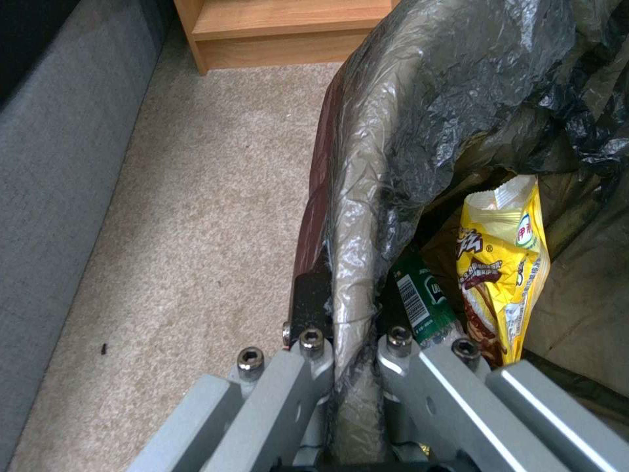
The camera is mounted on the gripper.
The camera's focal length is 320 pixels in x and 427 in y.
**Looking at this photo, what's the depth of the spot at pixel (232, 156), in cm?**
55.7 centimetres

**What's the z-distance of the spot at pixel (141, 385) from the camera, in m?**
0.405 metres

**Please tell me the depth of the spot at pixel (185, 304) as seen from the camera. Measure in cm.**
44.6 centimetres

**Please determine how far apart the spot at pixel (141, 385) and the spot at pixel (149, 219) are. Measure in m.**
0.204 metres

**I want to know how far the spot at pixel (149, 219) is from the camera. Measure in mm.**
518 millimetres

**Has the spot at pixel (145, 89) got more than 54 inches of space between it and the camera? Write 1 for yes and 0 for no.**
0

